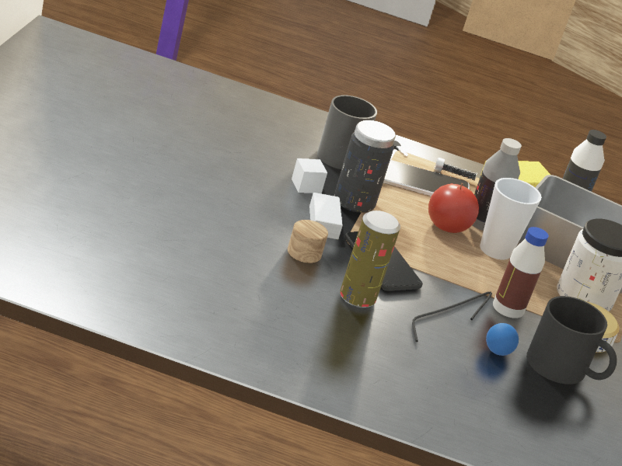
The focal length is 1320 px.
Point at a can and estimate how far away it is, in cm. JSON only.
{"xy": [369, 259], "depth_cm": 179.5}
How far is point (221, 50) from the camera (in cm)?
432.3
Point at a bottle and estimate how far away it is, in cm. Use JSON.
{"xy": [522, 274], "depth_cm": 187.3}
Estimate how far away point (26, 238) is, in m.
1.790
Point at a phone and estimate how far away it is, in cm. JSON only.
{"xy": [417, 179], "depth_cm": 217.9}
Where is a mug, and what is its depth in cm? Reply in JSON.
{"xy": [567, 346], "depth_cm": 177.6}
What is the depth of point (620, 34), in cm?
474.5
